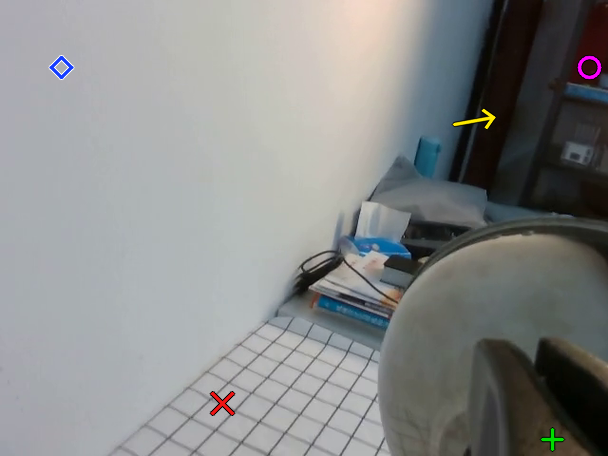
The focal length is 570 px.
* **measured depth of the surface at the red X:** 875 mm
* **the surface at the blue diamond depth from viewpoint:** 505 mm
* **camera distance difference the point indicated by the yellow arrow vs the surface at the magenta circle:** 405 mm
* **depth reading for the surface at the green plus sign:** 75 mm
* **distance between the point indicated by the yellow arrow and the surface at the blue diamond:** 2849 mm
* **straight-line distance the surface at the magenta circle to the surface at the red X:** 2484 mm
